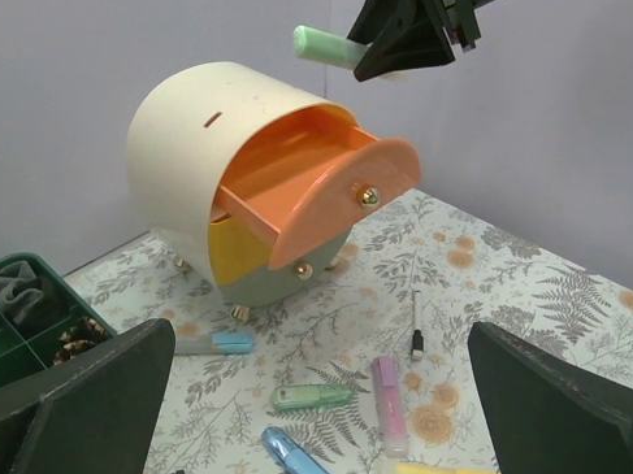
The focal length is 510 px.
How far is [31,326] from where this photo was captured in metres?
0.527

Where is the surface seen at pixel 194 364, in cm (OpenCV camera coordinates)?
(-13.8, 14.4, 56.9)

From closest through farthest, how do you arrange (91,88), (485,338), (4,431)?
1. (4,431)
2. (485,338)
3. (91,88)

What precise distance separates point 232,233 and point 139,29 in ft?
0.995

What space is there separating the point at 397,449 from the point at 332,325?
178mm

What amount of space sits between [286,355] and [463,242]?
0.336m

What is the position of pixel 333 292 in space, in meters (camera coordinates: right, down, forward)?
(0.022, 0.074, 0.666)

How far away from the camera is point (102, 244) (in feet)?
2.366

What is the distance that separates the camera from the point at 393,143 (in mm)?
483

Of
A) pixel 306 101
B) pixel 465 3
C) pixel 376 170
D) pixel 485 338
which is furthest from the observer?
pixel 306 101

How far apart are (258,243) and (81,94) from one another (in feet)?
0.927

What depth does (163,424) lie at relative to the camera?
0.509m

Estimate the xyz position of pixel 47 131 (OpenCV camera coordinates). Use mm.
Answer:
(-308, -120, 593)

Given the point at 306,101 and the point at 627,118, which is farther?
the point at 627,118

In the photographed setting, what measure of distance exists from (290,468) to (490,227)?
0.500 m

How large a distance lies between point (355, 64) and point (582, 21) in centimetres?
39.3

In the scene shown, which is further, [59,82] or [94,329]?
[59,82]

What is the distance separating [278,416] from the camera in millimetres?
521

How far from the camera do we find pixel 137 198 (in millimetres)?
587

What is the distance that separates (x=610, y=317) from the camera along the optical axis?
65.2 cm

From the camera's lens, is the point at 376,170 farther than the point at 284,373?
No

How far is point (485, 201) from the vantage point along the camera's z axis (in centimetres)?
83.6

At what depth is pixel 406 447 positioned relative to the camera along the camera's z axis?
491mm
